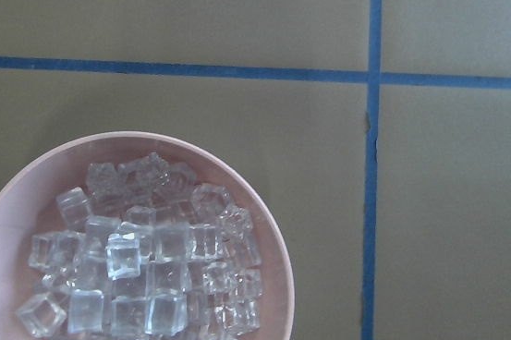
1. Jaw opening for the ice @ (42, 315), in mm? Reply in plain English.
To grasp the ice @ (42, 315), the gripper must open about 27 millimetres.
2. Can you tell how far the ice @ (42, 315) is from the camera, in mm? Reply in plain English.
The ice @ (42, 315) sits 298 millimetres from the camera.
